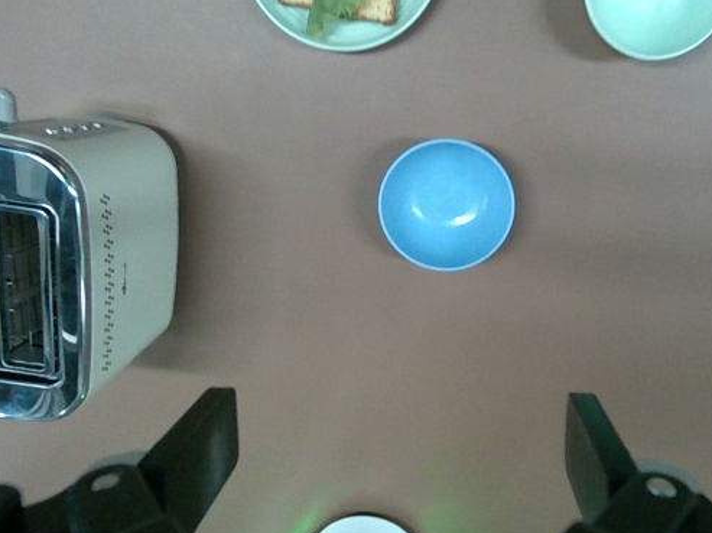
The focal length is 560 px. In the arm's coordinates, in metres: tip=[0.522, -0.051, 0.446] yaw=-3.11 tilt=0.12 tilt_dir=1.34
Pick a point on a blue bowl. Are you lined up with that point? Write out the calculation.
Blue bowl: pixel (448, 204)
Where the gripper would land: (440, 186)
Offset right in the image ~ 0.008 m
Offset up in the image ~ -0.020 m
Image right, in the arm's axes = (cos(yaw), sin(yaw)) = (cos(-3.11), sin(-3.11)) = (-1.000, -0.032)
Image up, in the arm's axes = (-sin(yaw), cos(yaw)) = (0.032, -1.000)
Move = offset right * image right + offset up * image up = 0.008 * (-1.000, -0.032) + (-0.020) * (0.032, -1.000) = (-0.009, 0.020) m
New position = tip + move = (0.522, -0.051) + (-0.009, 0.020) = (0.513, -0.031) m
Distance to move = sqrt((-0.009)**2 + 0.020**2) = 0.022 m
Lined up (within 0.02 m)? 0.022 >= 0.02, so no
